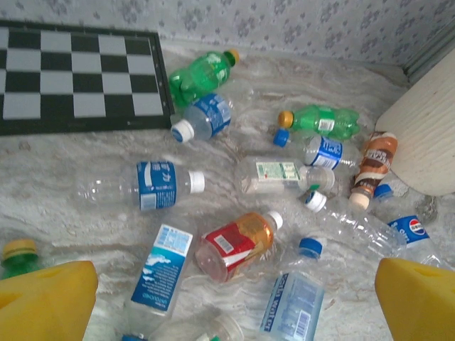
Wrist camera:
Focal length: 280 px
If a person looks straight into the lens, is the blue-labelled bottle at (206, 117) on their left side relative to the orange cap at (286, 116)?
No.
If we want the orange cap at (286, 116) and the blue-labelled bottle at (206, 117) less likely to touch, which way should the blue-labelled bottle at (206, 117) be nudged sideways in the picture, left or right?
Left.
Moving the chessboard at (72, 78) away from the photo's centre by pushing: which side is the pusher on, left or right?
Right.
